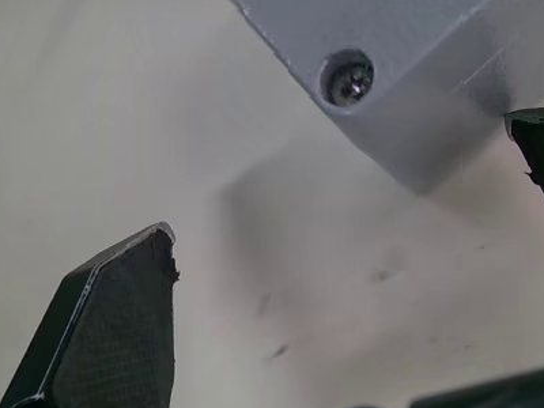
Q: I'd like the distance from the camera to the screw at 348,80.
A: 71 mm
Q: I'd like the distance from the camera to the point at 308,172.
A: 117 mm
Q: I'd like the distance from the camera to the point at 79,384.
A: 71 mm
Q: I'd like the distance from the camera to the point at 479,208.
A: 104 mm
Q: I'd like the distance from the camera to the point at 512,316.
A: 98 mm
Q: I'd like the distance from the camera to the point at 143,283.
A: 96 mm
